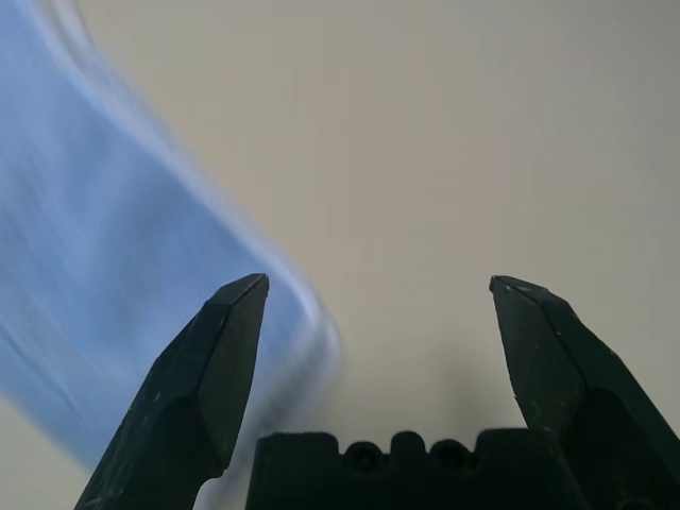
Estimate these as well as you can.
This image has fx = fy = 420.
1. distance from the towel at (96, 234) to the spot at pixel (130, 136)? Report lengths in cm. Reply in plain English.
My estimate is 5.9 centimetres.
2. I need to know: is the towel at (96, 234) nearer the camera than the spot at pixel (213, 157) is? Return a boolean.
true
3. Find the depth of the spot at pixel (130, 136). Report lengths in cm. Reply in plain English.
The camera is 21.1 centimetres from the spot at pixel (130, 136).
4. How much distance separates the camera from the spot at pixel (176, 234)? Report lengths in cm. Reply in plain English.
Close to 19.4 centimetres.
